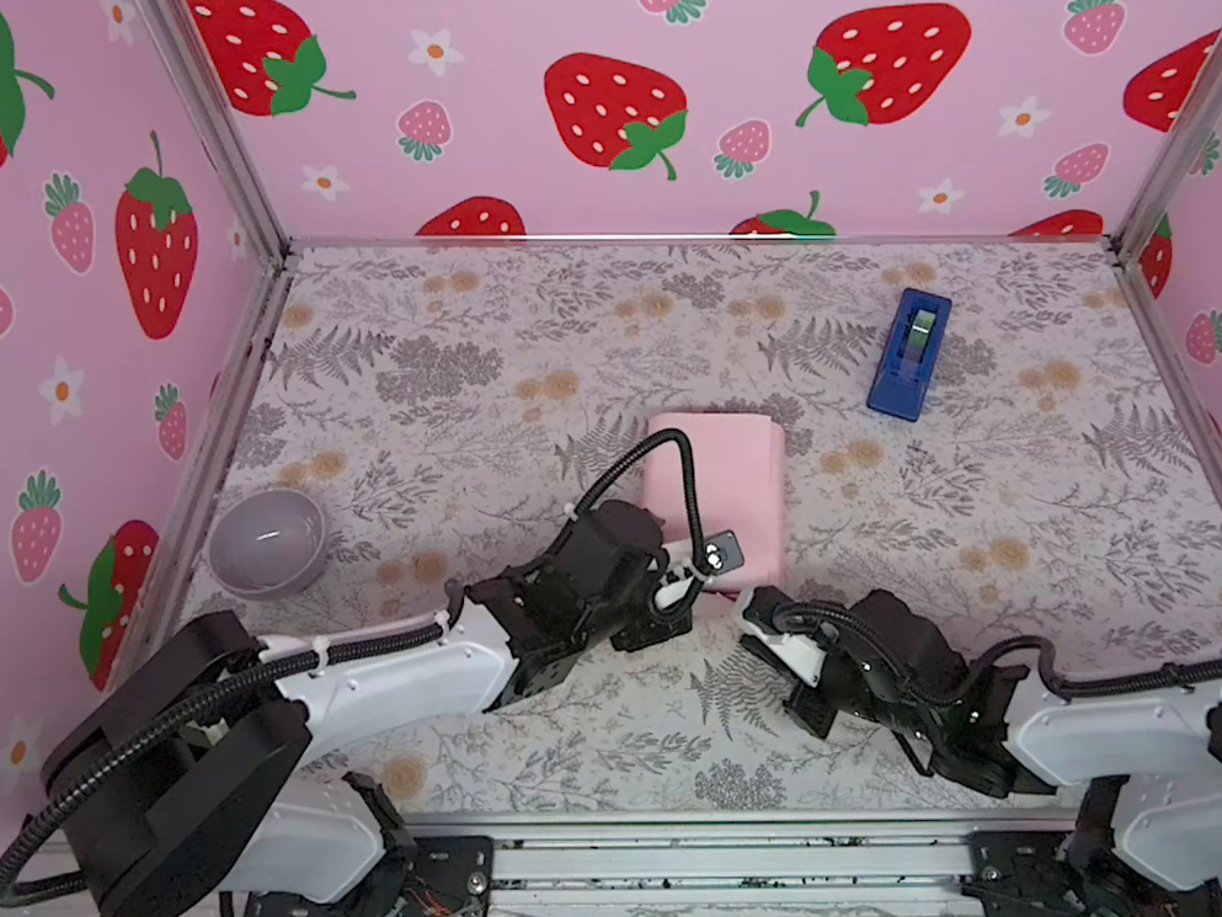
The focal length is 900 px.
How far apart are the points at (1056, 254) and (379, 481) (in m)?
0.934
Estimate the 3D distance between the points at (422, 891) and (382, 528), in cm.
35.2
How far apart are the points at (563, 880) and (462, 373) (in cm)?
55.9
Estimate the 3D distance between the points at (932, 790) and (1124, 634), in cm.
26.2
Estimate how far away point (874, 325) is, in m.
1.153
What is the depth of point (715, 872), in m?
0.773
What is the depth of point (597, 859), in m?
0.778
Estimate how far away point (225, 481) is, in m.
1.016
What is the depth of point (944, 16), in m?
1.007
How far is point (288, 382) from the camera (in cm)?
109.2
